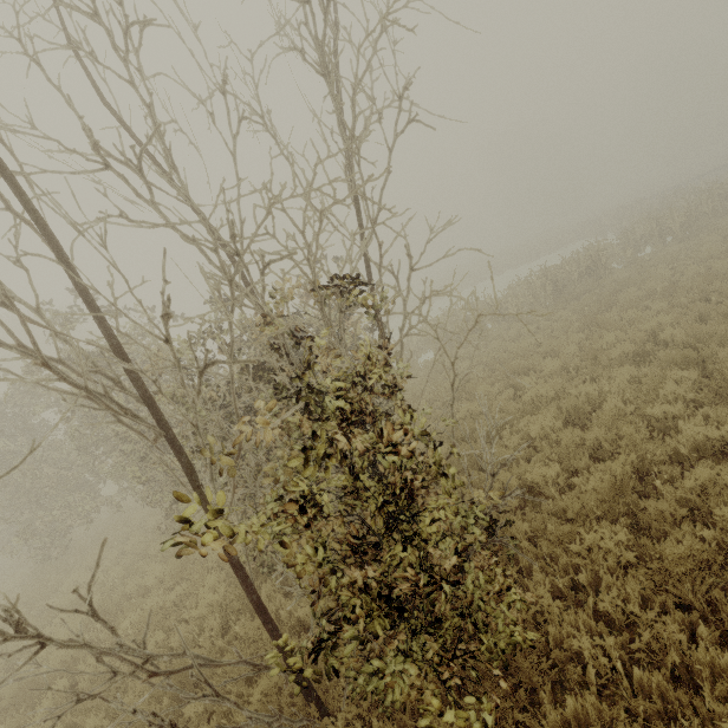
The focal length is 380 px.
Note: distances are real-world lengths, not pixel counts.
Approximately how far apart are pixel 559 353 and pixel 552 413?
3.52 meters

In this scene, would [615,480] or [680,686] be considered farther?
[615,480]

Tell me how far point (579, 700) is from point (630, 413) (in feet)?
16.2

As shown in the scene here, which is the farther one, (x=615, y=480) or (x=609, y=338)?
(x=609, y=338)

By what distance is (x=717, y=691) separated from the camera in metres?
3.07

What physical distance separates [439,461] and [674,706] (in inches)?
127

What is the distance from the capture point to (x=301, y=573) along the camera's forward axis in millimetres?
2138

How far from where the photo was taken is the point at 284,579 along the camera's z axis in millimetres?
6924

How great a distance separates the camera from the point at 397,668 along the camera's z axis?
2.06 m

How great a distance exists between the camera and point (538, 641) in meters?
4.07

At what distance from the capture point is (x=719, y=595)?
3548 millimetres

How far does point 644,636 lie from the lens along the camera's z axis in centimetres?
346

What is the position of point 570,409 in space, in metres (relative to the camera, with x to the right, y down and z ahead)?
(4.04, 0.89, 7.49)

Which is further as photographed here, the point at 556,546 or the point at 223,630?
the point at 223,630

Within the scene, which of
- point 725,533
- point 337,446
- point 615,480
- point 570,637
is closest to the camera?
point 337,446

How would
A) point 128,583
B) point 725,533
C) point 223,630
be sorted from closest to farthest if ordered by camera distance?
point 725,533 → point 223,630 → point 128,583

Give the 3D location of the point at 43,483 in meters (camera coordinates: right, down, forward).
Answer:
(-9.83, 3.67, 11.50)

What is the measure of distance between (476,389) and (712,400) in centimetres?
491

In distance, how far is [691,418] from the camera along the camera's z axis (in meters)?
5.85

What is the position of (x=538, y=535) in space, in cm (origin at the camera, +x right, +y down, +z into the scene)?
(242, 239, 532)

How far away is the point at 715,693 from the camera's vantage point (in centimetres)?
306

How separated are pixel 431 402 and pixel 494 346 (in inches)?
142
